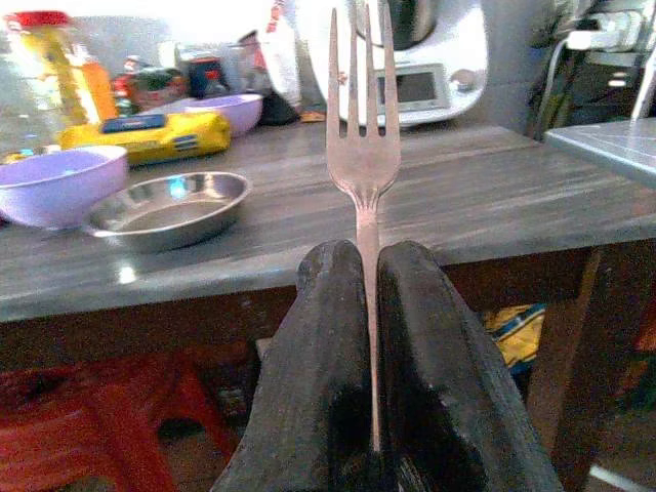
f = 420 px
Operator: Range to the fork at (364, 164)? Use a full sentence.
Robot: In this image, the depth of the fork at (364, 164) is roughly 0.122 meters.
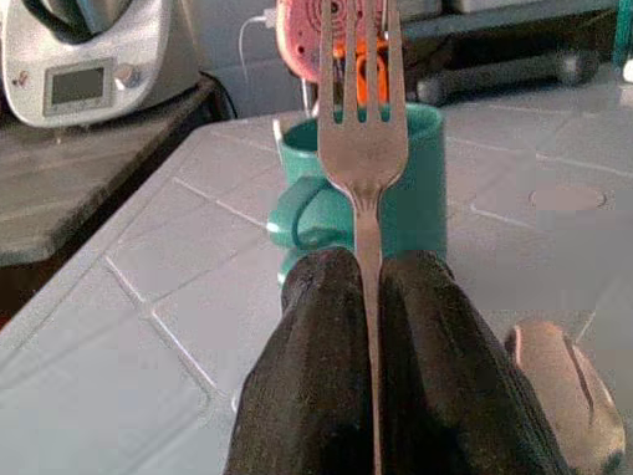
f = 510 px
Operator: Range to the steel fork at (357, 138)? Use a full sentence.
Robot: In this image, the depth of the steel fork at (357, 138) is roughly 0.128 meters.
